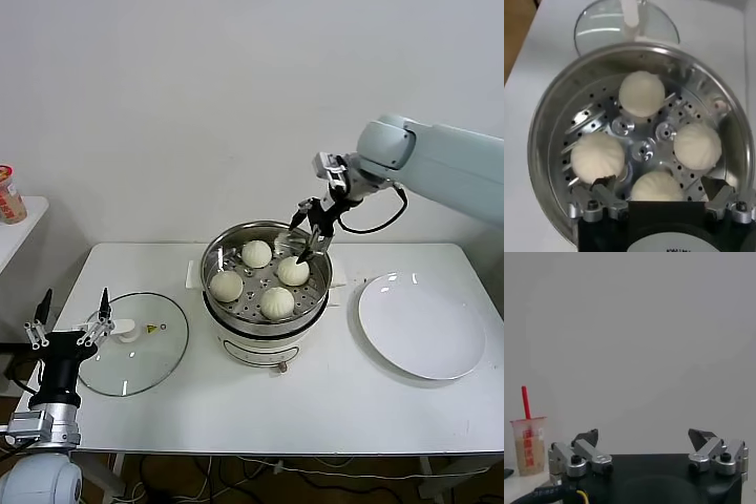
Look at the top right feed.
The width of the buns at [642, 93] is 7.4cm.
